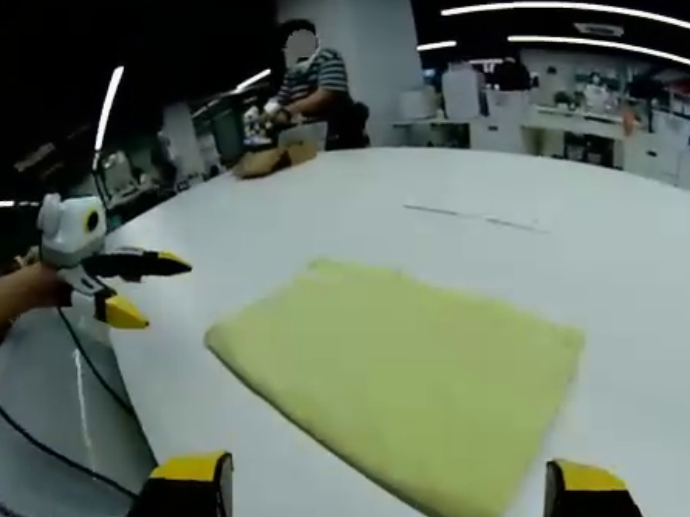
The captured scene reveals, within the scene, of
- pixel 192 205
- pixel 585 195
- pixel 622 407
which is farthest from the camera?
pixel 192 205

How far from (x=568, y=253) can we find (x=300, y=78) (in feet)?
5.804

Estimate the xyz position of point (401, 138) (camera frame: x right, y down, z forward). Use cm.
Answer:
(51.6, -117.9, 301.9)

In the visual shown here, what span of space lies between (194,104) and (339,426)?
5556 millimetres

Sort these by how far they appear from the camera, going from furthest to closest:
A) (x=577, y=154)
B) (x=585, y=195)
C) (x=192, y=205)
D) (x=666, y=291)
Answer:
1. (x=577, y=154)
2. (x=192, y=205)
3. (x=585, y=195)
4. (x=666, y=291)

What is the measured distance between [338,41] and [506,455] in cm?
342.1

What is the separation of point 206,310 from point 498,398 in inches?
15.69

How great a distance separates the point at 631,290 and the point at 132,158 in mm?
5539

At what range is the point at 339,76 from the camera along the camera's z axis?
65.82 inches

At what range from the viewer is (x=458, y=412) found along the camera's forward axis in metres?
0.215

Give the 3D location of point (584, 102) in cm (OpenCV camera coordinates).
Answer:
(339.2, -252.2, 355.4)

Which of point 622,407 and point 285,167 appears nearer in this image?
point 622,407

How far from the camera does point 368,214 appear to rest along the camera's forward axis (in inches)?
24.75

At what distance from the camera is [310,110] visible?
5.513 ft

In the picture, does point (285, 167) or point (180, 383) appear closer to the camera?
point (180, 383)

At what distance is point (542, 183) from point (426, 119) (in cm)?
217.7

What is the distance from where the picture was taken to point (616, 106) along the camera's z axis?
124.65 inches

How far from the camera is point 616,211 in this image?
0.449 m

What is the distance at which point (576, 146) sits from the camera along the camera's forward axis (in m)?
3.564

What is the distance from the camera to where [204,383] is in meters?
0.312

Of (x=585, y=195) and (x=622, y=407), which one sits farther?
(x=585, y=195)

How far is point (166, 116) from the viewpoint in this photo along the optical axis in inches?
169.86

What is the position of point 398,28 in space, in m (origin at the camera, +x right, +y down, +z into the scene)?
(0.490, -2.606, 2.990)
